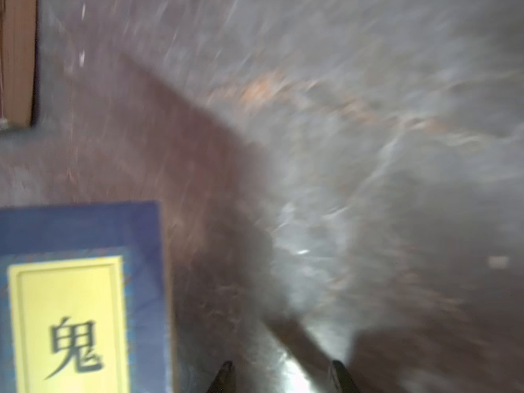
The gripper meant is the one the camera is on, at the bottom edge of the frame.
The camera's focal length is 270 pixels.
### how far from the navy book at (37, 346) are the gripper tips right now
Around 76 millimeters.

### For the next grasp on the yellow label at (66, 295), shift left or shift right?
Left.

